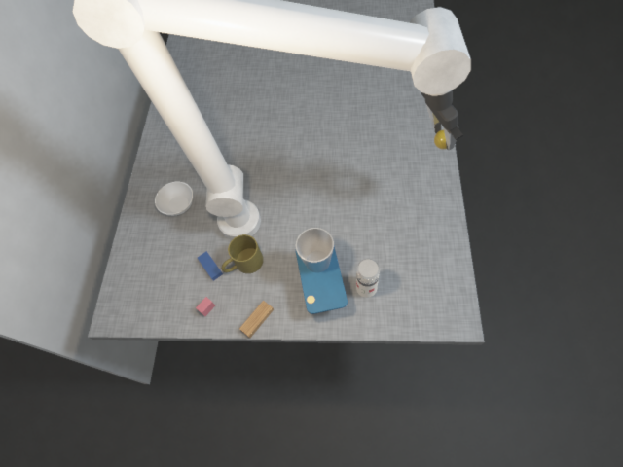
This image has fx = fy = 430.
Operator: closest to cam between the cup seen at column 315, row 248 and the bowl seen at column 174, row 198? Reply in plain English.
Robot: The cup sits closer.
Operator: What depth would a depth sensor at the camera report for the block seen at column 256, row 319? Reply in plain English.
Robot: 107 centimeters or so.
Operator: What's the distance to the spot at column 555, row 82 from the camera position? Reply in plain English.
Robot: Somewhere near 243 centimeters.
